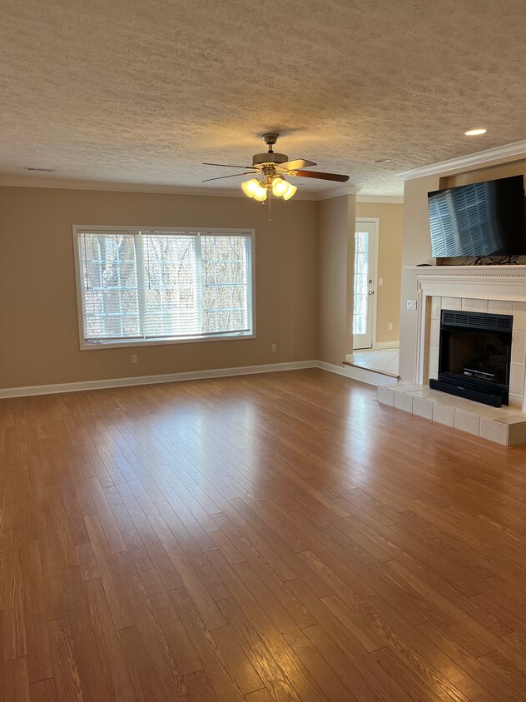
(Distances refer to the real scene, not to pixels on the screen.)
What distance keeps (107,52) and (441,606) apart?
317 centimetres

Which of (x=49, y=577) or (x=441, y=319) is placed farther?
(x=441, y=319)

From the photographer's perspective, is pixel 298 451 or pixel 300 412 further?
pixel 300 412

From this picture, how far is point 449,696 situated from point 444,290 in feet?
14.6

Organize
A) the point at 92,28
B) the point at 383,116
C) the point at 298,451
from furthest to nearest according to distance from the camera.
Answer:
the point at 298,451 → the point at 383,116 → the point at 92,28

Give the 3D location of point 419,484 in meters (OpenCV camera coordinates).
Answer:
(1.17, 0.99, 3.73)

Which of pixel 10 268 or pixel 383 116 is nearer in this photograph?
pixel 383 116

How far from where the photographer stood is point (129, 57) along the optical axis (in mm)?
2646

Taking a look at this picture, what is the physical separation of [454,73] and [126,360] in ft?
17.6

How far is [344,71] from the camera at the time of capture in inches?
111

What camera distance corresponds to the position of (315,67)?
276 centimetres

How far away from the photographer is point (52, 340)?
6530mm

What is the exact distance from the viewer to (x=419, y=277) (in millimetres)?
5922

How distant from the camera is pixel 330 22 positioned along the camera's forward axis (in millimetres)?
2267

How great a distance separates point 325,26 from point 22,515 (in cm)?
334

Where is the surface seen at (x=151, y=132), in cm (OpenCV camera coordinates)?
(-90, -178, 412)

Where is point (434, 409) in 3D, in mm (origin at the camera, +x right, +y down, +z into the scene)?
(1794, 611, 5271)

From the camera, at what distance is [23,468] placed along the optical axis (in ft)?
13.5

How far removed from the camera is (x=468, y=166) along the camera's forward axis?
17.1ft

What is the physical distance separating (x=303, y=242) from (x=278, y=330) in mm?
1423

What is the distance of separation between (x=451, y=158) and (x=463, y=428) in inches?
109

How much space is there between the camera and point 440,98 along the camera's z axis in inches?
130

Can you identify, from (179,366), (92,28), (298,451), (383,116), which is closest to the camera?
(92,28)
